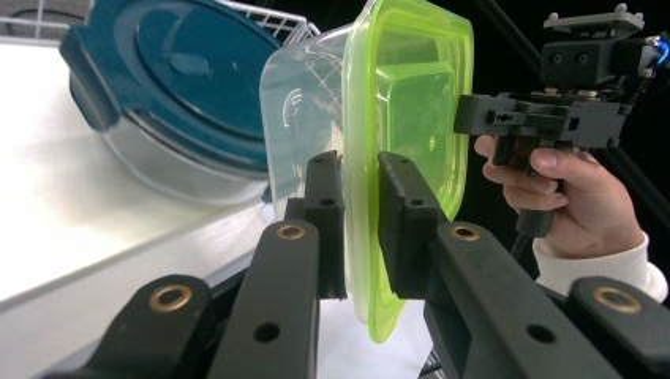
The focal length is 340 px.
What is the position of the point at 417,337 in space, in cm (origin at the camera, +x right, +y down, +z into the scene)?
(13.9, 24.7, 57.3)

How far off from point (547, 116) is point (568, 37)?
110 mm

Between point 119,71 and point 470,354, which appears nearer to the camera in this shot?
point 470,354

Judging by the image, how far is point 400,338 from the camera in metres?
0.546

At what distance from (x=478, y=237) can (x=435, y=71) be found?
144 millimetres

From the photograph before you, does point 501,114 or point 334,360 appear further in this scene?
point 334,360

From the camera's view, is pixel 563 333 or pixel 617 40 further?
pixel 617 40

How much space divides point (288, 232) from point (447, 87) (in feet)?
0.543

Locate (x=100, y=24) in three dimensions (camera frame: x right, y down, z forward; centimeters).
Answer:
(-11.8, -8.3, 17.1)

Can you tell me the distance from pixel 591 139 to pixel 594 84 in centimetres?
4.4

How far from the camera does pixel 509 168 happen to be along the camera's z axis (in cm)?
26.2

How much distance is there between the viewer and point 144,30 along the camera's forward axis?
0.188 meters

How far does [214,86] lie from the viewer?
0.199 m

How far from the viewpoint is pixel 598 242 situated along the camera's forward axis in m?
0.289

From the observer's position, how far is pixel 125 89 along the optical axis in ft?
0.531

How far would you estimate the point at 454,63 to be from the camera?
201mm

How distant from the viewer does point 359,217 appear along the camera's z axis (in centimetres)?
10.5
